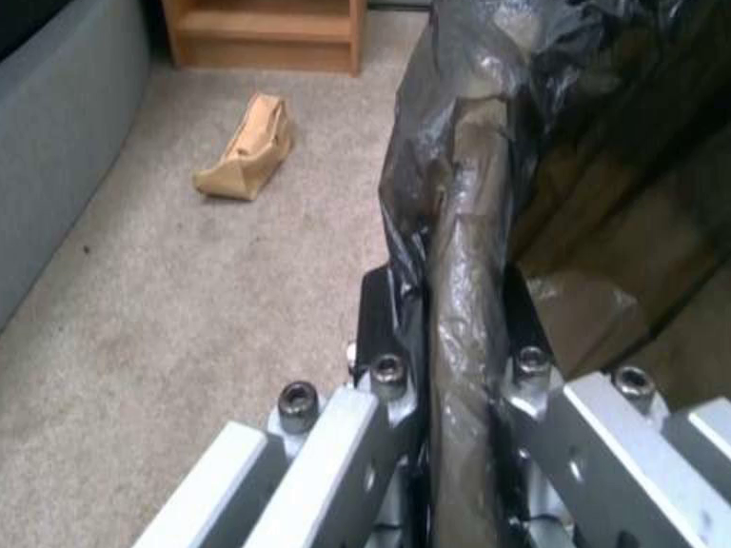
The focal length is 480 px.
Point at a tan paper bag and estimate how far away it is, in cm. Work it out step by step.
Location: (259, 146)
Endpoints: (218, 195), (285, 105)
Span in pixels = √((285 - 218)² + (195 - 105)²) = 112 px
True span ≈ 17.0 cm
Depth = focal length · true span / span in pixels = 480 · 17.0 / 112 = 72.9 cm
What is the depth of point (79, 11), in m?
0.690
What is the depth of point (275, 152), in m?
0.770
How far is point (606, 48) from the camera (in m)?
0.151
